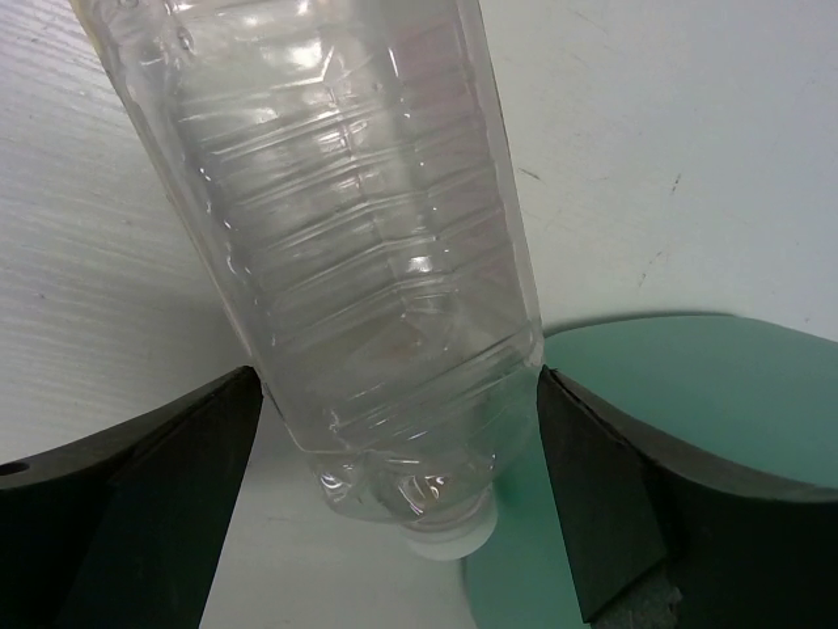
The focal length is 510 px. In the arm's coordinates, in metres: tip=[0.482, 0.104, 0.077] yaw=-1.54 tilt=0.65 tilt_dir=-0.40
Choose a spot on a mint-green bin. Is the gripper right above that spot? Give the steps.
Mint-green bin: at (699, 363)
Where the gripper would land: (368, 336)
Gap right in the image ≈ 0.124 m
Gap up in the image ≈ -0.014 m
Image right, in the arm's axes = (cos(yaw), sin(yaw)) = (cos(-1.54), sin(-1.54)) = (0.031, -1.000)
Image up, in the arm's axes = (-sin(yaw), cos(yaw)) = (1.000, 0.031)
Move = gap right × image right + gap up × image up = 0.124 × (0.031, -1.000) + (-0.014) × (1.000, 0.031) = (-0.010, -0.124) m
Target = tip + move = (0.482, 0.104) + (-0.010, -0.124) = (0.472, -0.020) m
Distance to move = √((-0.010)² + (-0.124)²) = 0.124 m
Lined up (within 0.02 m)? 0.124 ≥ 0.02, so no
